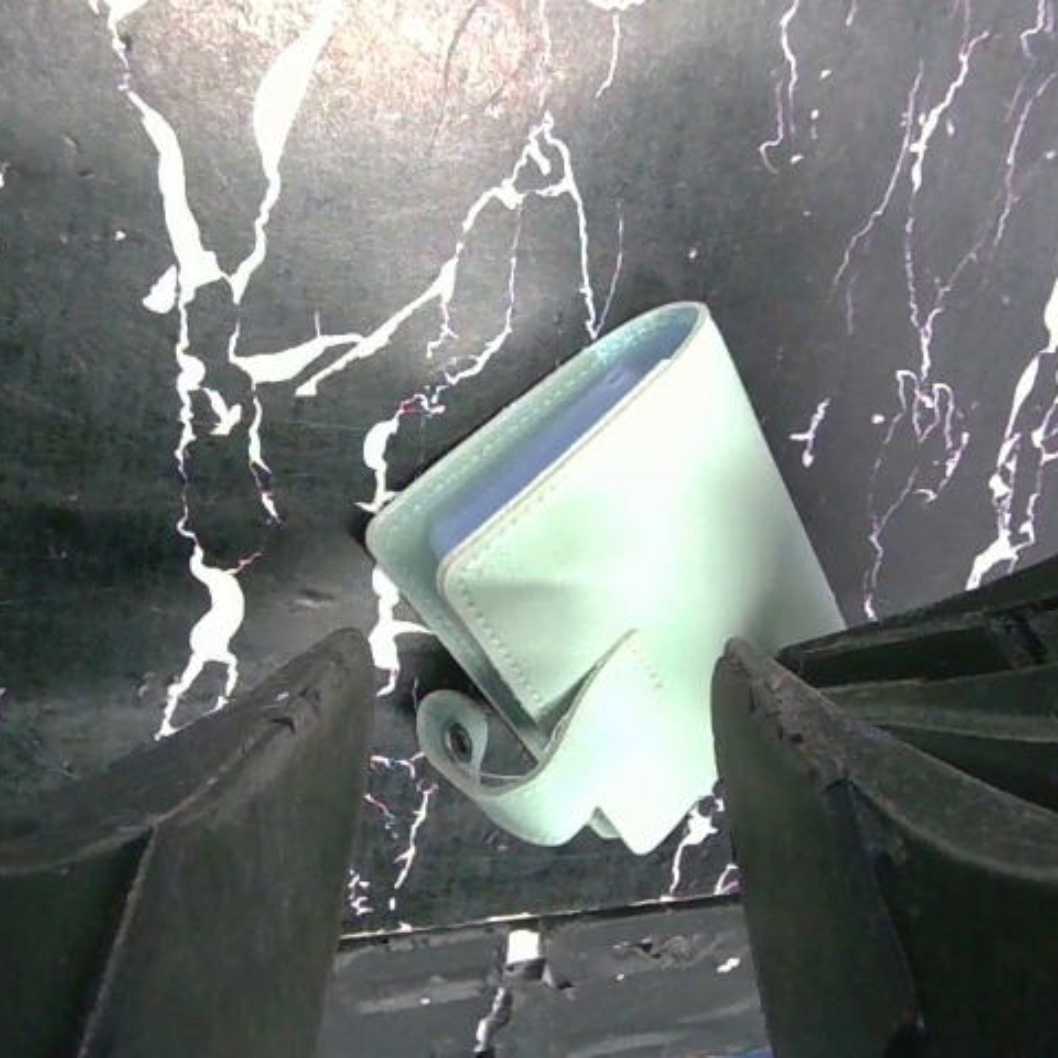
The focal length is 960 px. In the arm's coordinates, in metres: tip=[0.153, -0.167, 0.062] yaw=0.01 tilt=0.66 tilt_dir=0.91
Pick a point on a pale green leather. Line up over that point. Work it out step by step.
Pale green leather: pixel (644, 560)
Going straight down, the gripper lands at: (494, 605)
Offset right in the picture ≈ 0.033 m
Offset up in the picture ≈ 0.001 m
Picture right, in the arm's axes = (cos(yaw), sin(yaw)) = (cos(0.01), sin(0.01)) = (1.000, 0.010)
Picture up, in the arm's axes = (-sin(yaw), cos(yaw)) = (-0.010, 1.000)
Move = offset right · picture right + offset up · picture up = 0.033 · (1.000, 0.010) + 0.001 · (-0.010, 1.000) = (0.033, 0.001) m
Goal = tip + move = (0.153, -0.167) + (0.033, 0.001) = (0.186, -0.166) m
Distance to move = √(0.033² + 0.001²) = 0.033 m
Lined up already (within 0.02 m)? 0.033 ≥ 0.02, so no
